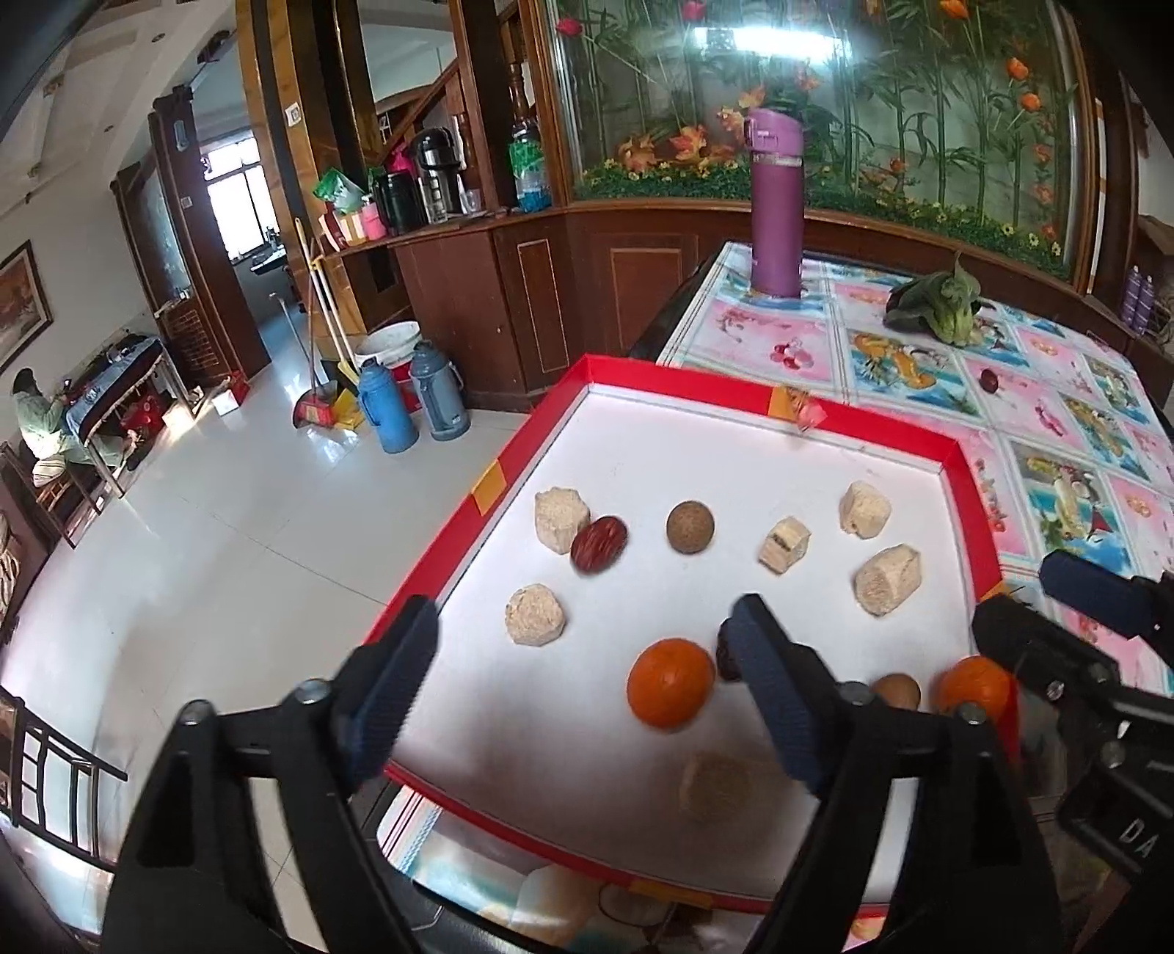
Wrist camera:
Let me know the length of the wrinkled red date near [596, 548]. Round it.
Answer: 3 cm
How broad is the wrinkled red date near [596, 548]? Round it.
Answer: 2 cm
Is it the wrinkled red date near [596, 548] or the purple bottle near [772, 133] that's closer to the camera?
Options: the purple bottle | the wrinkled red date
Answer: the wrinkled red date
